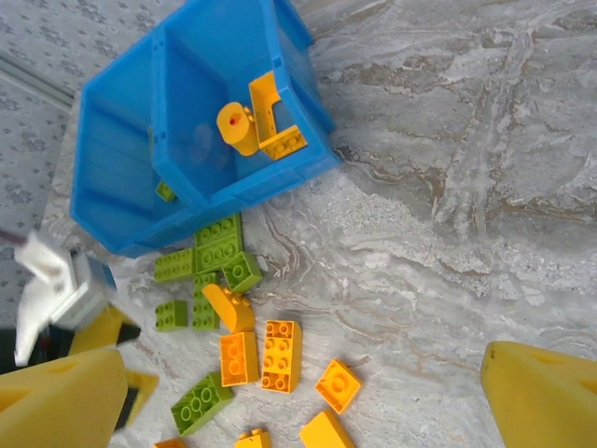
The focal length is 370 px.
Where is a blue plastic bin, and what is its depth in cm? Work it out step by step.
Location: (196, 64)
Opposite edges: (75, 170), (309, 63)
Size in pixels = sqrt((309 - 75)^2 + (170 - 63)^2) = 257 px
Actual size: about 30.9 cm
Distance = focal length * actual size / size in pixels = 370 * 30.9 / 257 = 44.5 cm
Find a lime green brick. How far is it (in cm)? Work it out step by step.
Location: (174, 266)
Opposite edges: (172, 253), (176, 280)
Size in pixels = sqrt((176 - 172)^2 + (280 - 253)^2) = 27 px
Actual size: about 3.3 cm
Distance = focal length * actual size / size in pixels = 370 * 3.3 / 27 = 45.2 cm
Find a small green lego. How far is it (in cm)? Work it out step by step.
Location: (208, 397)
Opposite edges: (189, 391), (212, 417)
Size in pixels = sqrt((212 - 189)^2 + (417 - 391)^2) = 35 px
Actual size: about 3.6 cm
Distance = focal length * actual size / size in pixels = 370 * 3.6 / 35 = 38.1 cm
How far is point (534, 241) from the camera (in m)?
0.278
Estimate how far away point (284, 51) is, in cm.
33.6
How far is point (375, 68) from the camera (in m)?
0.397
